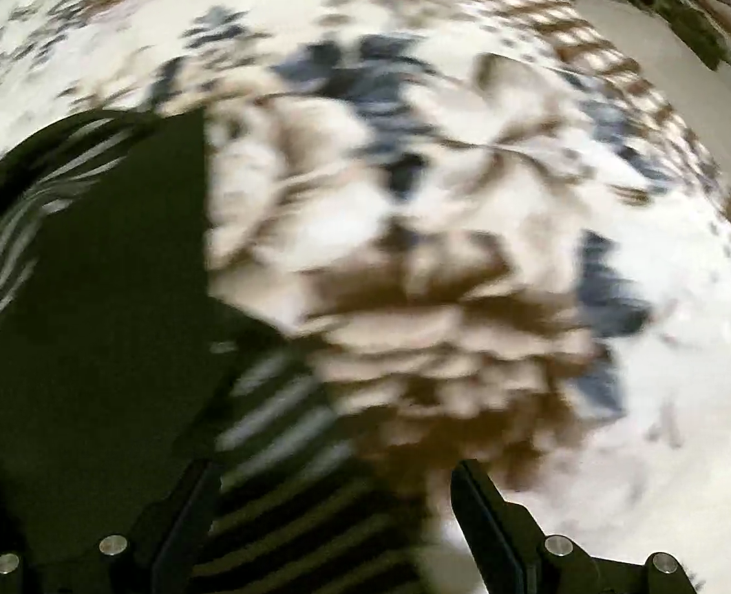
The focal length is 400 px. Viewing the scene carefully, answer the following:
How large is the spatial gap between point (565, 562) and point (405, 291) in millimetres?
146

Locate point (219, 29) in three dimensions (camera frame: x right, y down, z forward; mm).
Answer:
(-114, -232, 266)

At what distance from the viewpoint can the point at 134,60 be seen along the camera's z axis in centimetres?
26.8

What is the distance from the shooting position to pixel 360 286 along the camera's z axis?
7.69 inches

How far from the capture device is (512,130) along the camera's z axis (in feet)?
0.727

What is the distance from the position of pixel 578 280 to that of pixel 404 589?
18.0cm

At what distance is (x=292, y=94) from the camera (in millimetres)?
234

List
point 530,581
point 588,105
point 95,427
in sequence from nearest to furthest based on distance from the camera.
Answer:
point 530,581 < point 95,427 < point 588,105

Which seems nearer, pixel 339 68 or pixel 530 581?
pixel 530 581

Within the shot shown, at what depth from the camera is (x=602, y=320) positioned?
0.617ft

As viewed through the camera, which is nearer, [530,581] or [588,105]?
[530,581]

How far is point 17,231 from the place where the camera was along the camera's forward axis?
206mm

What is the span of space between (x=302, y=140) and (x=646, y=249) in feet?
0.708

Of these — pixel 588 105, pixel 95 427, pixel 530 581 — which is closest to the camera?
pixel 530 581

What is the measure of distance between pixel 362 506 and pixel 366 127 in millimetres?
205

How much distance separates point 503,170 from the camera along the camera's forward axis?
0.213 meters

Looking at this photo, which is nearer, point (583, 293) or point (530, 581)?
point (530, 581)

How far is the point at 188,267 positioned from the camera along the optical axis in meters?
0.195

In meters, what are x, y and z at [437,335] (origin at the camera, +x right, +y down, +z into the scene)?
(0.034, 0.018, 0.188)

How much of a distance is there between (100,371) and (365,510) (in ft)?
0.509

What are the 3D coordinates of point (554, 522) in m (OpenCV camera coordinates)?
(0.098, 0.107, 0.161)

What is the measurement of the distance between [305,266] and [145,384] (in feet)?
0.332

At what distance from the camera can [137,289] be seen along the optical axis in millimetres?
190
